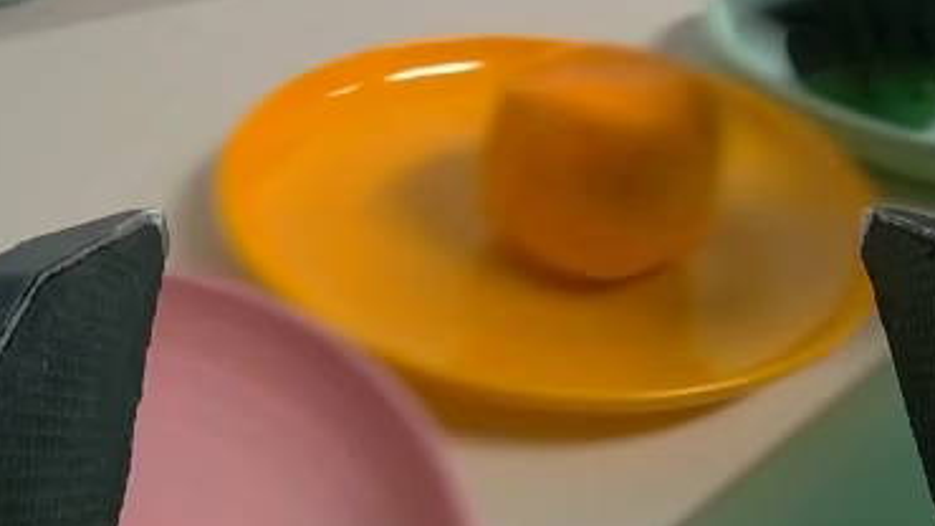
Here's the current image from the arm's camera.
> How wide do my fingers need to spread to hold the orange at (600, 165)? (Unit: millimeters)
roughly 66mm
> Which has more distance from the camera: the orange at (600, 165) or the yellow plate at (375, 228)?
the yellow plate
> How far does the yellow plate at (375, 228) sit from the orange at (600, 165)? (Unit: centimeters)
roughly 7.6cm
